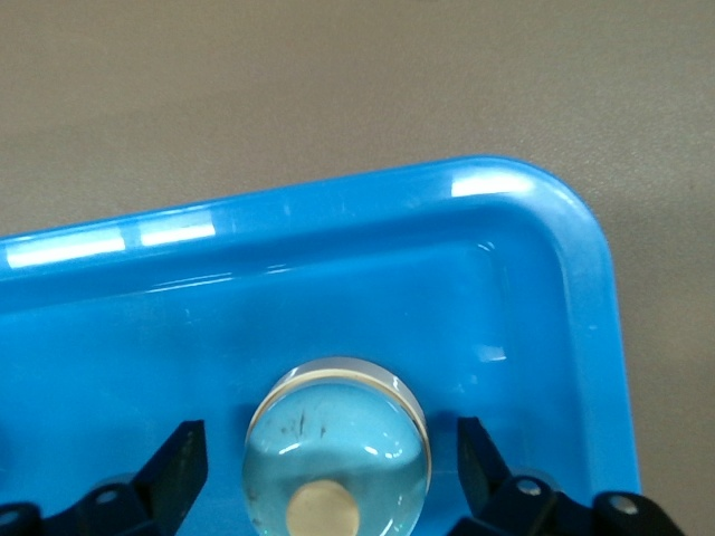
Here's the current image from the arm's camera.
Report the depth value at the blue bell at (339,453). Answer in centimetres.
around 12.2 centimetres
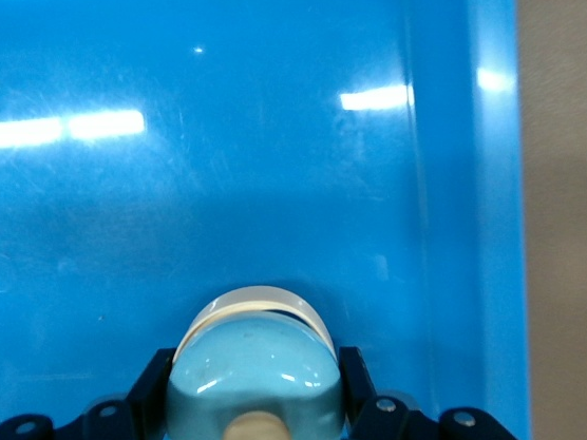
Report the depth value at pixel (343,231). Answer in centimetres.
around 15.9 centimetres
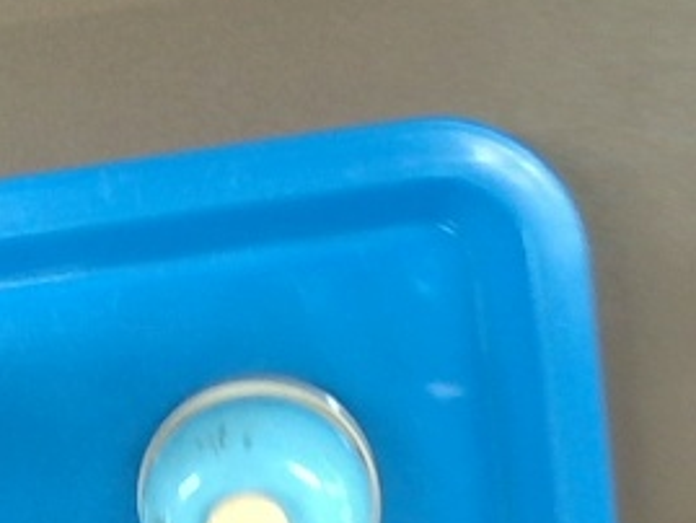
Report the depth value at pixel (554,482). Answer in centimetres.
around 24.4 centimetres
